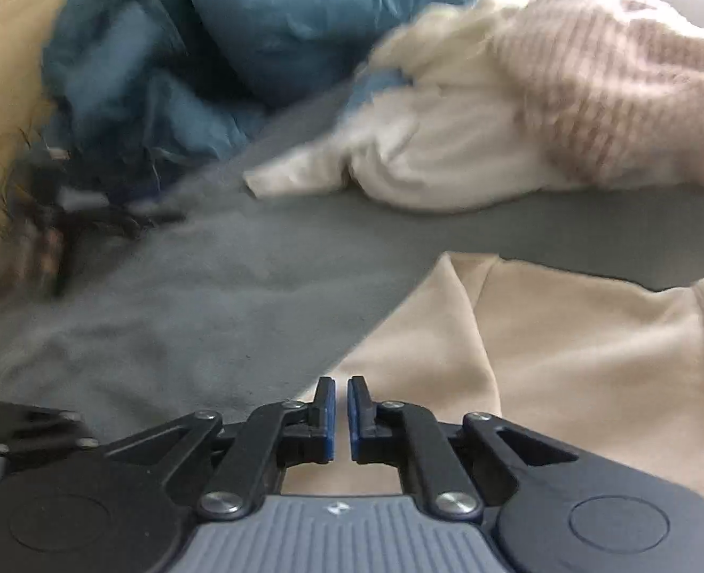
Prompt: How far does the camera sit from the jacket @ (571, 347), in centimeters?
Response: The jacket @ (571, 347) sits about 15.0 centimeters away.

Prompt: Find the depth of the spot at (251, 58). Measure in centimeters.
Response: It's about 48.9 centimeters away.

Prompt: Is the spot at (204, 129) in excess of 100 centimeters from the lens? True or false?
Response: false

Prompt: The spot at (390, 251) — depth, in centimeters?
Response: Looks like 26.0 centimeters.

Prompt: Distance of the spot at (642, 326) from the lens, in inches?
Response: Somewhere near 5.7 inches.

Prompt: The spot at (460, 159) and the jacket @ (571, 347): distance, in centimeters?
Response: Around 17.8 centimeters, point to point.

